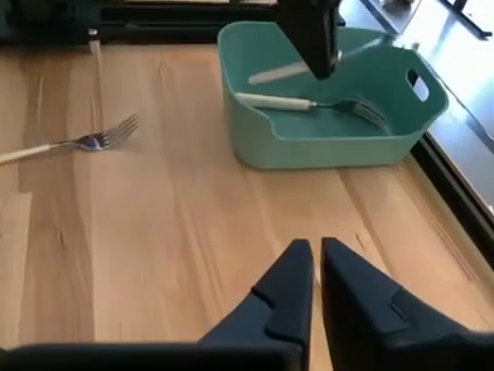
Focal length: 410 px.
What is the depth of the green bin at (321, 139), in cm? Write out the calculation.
True size ≈ 20.5 cm
Edges: (224, 95), (445, 95)
Apparent size = 445 - 224 = 221 px
Depth = focal length × true size / apparent size = 410 × 20.5 / 221 = 38.0 cm
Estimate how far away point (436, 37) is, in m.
2.677
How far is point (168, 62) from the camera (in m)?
0.478
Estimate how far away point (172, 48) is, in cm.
50.0
